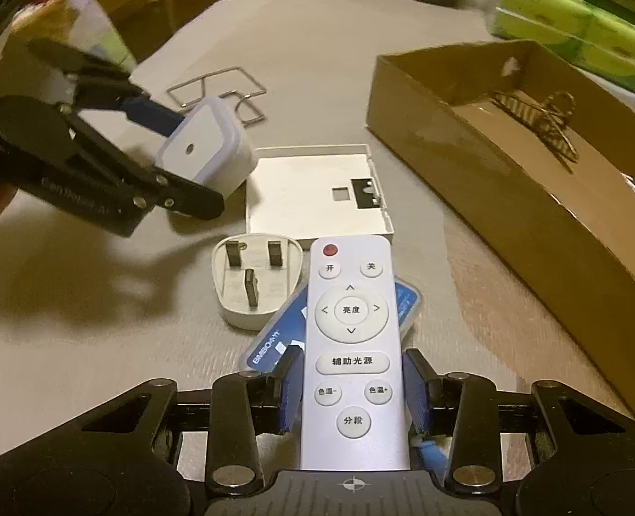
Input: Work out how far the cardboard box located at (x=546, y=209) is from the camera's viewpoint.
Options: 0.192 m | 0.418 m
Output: 0.192 m
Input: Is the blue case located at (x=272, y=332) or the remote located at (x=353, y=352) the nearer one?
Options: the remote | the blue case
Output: the remote
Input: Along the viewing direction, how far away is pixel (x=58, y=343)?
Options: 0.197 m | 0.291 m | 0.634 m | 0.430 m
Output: 0.197 m
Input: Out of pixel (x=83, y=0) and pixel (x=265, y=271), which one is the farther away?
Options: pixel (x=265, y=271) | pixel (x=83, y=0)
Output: pixel (x=83, y=0)
